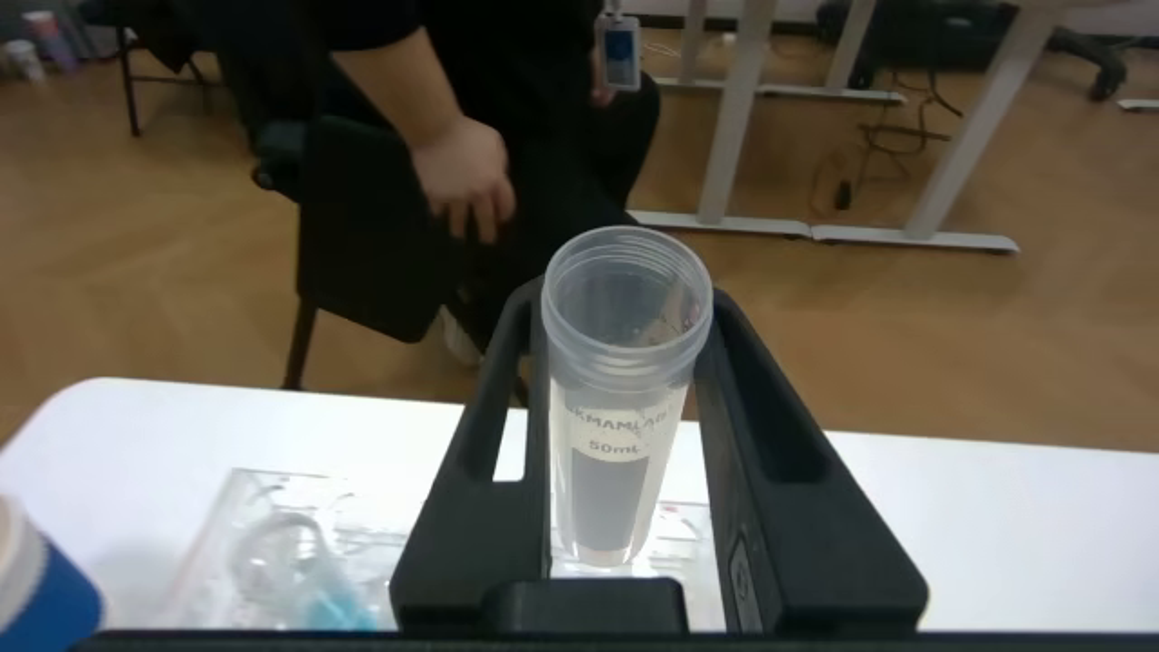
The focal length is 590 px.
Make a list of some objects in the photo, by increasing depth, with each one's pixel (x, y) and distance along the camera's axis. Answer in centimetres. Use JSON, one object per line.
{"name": "clear plastic package", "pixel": [364, 527], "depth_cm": 26.3}
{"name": "white metal table leg", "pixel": [1027, 37], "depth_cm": 126.1}
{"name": "white metal table leg", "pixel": [727, 145], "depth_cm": 149.0}
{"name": "white metal table leg", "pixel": [658, 220], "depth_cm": 167.7}
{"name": "white metal table leg", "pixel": [694, 24], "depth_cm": 217.2}
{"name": "white metal table leg", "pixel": [839, 66], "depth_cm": 226.8}
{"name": "black chair", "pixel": [1111, 75], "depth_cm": 227.0}

